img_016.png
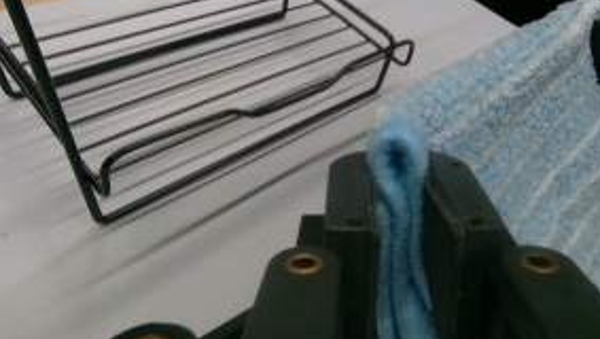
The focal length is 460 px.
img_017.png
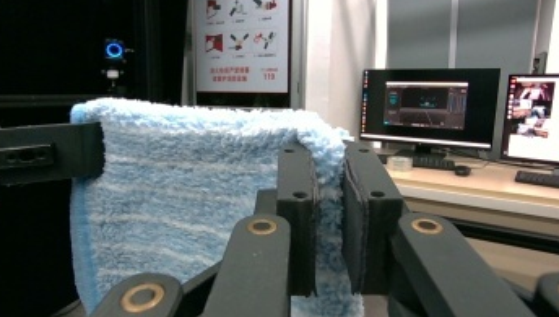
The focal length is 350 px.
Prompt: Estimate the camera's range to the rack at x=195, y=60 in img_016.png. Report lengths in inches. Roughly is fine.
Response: 13 inches

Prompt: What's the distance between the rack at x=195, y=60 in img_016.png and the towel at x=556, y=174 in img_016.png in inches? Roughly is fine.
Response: 10 inches

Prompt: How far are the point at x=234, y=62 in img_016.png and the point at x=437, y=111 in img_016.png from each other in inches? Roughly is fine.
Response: 9 inches

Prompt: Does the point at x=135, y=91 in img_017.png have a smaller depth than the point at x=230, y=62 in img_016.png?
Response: no

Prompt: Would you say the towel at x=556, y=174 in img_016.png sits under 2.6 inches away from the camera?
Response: no

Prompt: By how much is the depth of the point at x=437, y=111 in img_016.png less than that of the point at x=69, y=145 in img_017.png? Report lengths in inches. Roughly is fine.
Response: 2 inches

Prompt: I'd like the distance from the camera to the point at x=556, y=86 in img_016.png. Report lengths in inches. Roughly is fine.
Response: 6 inches

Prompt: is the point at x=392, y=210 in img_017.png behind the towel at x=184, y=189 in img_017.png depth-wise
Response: no

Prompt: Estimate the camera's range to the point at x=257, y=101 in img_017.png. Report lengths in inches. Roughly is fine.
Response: 61 inches

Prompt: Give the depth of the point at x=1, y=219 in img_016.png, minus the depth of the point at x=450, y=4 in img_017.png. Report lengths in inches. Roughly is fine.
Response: -57 inches

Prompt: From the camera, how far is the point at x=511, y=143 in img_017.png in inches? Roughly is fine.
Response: 56 inches

